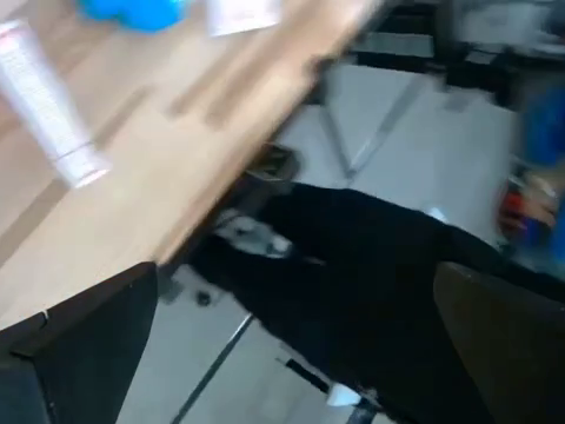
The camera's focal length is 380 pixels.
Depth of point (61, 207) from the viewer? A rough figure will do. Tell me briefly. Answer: Maybe 0.29 meters.
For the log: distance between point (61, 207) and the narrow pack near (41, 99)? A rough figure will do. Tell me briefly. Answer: Somewhere around 0.11 meters.
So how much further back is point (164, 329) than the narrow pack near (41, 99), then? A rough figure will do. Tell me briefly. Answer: by 1.38 meters
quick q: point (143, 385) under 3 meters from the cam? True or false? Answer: True.
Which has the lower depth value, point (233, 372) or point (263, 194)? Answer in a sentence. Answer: Point (263, 194) is nearer.
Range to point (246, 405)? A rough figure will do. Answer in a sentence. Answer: The camera is 2.07 meters from point (246, 405).
